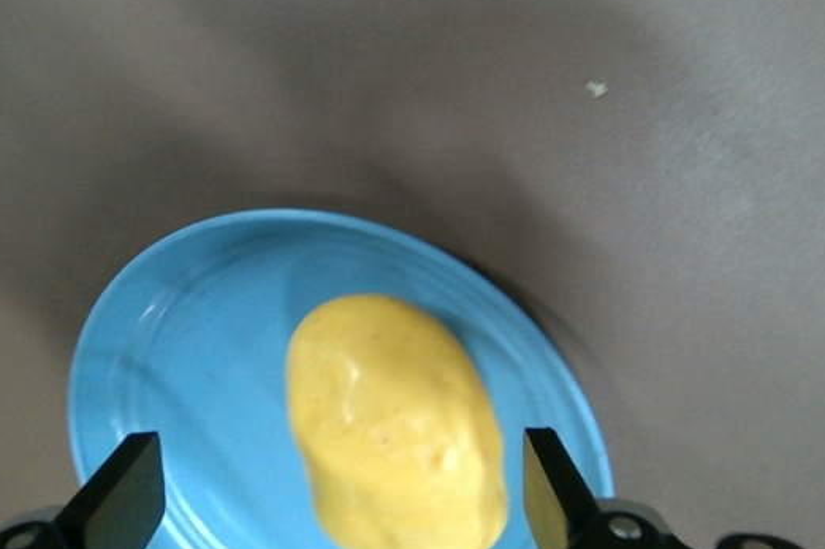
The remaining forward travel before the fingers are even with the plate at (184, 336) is 65 mm.
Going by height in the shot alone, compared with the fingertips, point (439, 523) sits lower.
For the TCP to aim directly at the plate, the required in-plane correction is 63 mm left and 9 mm up.
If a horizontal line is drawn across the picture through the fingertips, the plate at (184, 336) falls above it.
